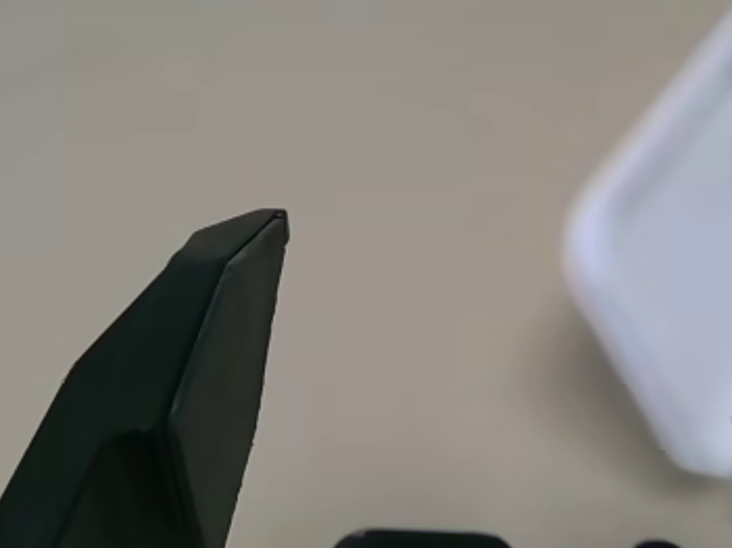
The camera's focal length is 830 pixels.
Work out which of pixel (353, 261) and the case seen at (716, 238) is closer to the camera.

the case seen at (716, 238)

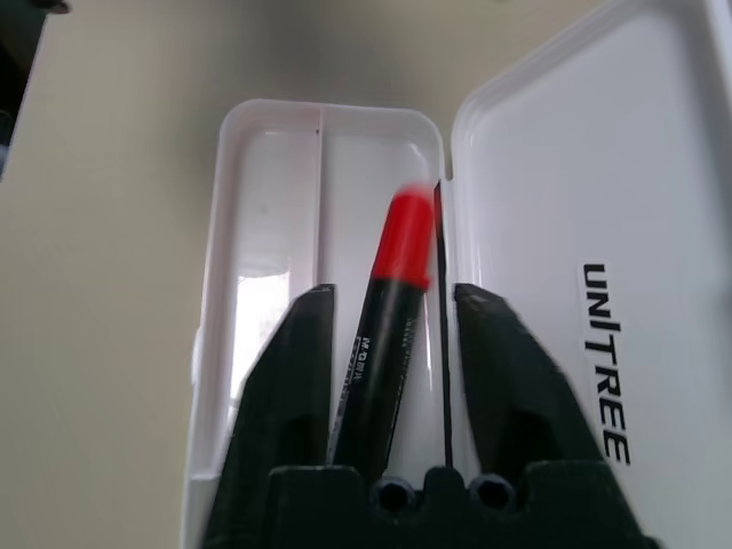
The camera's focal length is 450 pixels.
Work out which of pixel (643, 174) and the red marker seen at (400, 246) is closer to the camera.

pixel (643, 174)

